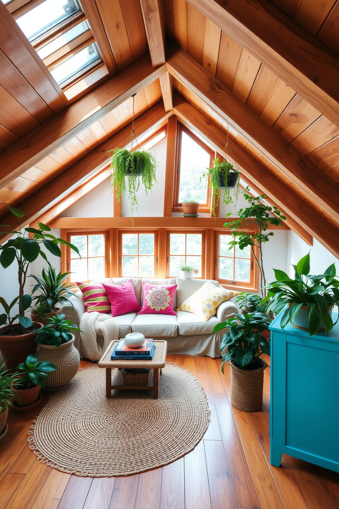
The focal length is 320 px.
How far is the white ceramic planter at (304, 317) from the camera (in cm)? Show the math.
Edges: (288, 306), (332, 310)
Physical span ≈ 27.2 cm
Span in the image = √((332 - 288)² + (310 - 306)²) = 44 px
Distance = focal length · physical span / span in the image = 320 · 27.2 / 44 = 197.8 cm
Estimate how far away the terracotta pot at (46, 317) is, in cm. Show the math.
Edges: (30, 317), (60, 313)
Physical span ≈ 31.1 cm
Span in the image = √((60 - 30)² + (317 - 313)²) = 30 px
Distance = focal length · physical span / span in the image = 320 · 31.1 / 30 = 331.7 cm
